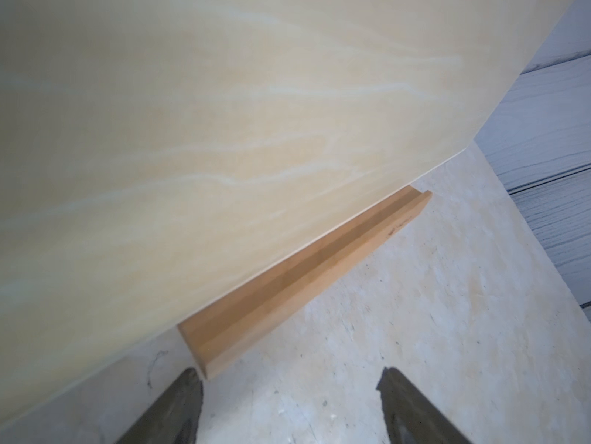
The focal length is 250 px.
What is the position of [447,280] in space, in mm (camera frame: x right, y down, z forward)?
(159, 58, 265)

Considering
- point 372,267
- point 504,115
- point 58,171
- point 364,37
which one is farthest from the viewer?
point 504,115

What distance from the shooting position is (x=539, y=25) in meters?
0.159

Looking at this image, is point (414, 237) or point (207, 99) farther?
point (414, 237)

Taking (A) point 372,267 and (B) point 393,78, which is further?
(A) point 372,267

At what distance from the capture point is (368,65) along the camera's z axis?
2.77 inches

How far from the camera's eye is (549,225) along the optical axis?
47.5 cm

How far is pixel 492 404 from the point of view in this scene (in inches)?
9.03

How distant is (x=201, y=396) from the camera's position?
9.1 centimetres

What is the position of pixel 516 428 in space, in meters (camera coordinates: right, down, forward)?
(0.210, 0.183, 0.234)

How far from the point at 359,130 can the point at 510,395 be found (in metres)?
0.313

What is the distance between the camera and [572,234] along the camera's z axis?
0.465m

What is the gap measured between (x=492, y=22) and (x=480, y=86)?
52 mm

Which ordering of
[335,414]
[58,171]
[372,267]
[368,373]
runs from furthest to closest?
[372,267]
[368,373]
[335,414]
[58,171]

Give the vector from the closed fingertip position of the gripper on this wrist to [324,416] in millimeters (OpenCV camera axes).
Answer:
(22, 56, 56)

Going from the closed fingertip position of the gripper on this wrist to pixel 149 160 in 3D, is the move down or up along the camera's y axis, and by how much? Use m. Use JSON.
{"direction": "up", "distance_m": 0.066}

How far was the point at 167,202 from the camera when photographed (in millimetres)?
54

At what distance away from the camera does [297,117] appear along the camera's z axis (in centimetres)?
6.3

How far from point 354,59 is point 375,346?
181 millimetres

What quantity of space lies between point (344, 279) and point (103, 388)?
15.7 cm

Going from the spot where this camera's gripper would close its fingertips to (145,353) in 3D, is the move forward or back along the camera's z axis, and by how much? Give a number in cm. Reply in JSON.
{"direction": "forward", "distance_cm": 2.3}

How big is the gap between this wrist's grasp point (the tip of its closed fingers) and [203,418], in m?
0.061

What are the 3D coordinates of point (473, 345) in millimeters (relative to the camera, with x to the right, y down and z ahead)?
(176, 114, 248)

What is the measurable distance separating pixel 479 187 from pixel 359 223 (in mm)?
336

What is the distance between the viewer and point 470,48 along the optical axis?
111mm

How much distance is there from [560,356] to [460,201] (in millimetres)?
225

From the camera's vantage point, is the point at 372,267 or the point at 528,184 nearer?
the point at 372,267
